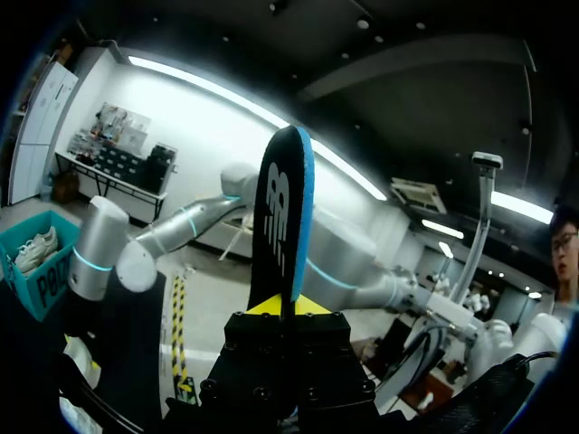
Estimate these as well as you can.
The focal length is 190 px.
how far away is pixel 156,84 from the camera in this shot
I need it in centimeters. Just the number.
187.0
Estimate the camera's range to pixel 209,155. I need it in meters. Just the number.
2.637
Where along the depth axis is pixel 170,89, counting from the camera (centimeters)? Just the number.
201.5
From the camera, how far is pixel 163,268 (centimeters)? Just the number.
192.5
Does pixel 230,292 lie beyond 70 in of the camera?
Yes
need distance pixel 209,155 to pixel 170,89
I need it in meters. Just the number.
1.413
